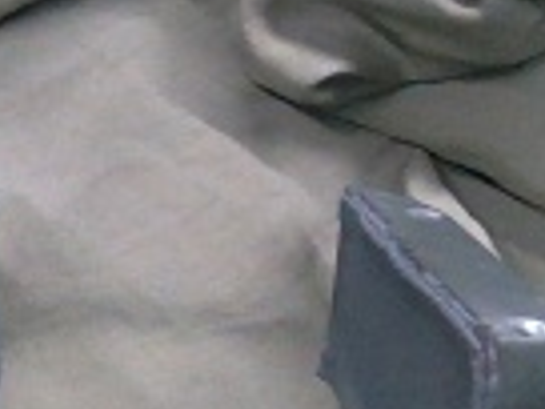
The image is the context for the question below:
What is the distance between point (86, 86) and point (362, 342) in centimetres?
7.3

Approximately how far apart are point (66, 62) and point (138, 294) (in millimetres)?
53

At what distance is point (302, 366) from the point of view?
115 mm

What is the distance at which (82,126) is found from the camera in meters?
0.141

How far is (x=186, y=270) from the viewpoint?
4.83 inches

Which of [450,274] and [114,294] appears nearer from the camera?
[450,274]

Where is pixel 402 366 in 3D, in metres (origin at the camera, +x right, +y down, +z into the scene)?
(0.012, 0.016, 0.089)

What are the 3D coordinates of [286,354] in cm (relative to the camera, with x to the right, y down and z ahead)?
(0.1, 2.0, 11.6)

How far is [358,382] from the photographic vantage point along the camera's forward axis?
0.327ft

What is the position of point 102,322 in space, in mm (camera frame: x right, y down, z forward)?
(-23, 16, 117)

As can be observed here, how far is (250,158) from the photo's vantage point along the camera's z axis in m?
0.138

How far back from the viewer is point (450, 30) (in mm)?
140

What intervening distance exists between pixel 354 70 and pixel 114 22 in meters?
0.050

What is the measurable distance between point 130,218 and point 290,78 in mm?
33

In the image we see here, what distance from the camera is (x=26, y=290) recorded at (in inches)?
4.63

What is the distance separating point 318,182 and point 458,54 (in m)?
0.028

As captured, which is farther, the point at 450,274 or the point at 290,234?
the point at 290,234

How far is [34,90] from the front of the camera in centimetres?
14.7

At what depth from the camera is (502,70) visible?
138mm
